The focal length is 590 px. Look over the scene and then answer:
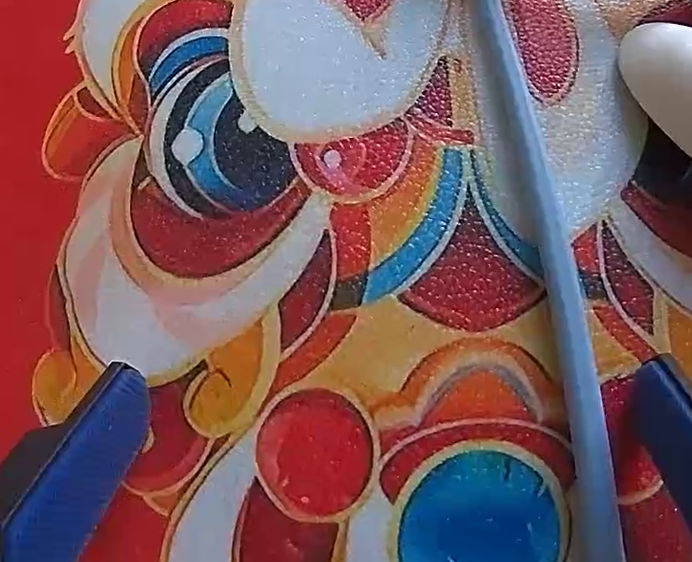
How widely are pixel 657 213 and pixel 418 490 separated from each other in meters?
0.082

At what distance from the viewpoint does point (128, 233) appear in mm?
132

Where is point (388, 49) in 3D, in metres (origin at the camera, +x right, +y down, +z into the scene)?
(0.010, -0.057, 0.137)

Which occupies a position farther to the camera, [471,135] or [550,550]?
[471,135]

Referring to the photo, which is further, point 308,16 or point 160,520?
point 308,16

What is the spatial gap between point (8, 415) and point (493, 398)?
4.39 inches

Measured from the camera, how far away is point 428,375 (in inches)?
4.70

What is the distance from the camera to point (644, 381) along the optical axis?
0.107 meters

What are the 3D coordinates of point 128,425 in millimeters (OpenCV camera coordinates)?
(-44, 30, 112)

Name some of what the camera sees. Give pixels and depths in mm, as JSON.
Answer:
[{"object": "blue chopstick", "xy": [543, 249], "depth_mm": 123}]

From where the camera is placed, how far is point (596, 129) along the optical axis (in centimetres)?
12.8

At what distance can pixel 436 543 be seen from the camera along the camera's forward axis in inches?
4.39

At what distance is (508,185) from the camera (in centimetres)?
12.7

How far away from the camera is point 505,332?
0.393 feet

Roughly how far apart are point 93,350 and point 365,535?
0.071 metres

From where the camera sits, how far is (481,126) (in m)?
0.131

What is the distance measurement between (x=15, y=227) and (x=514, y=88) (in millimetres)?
129
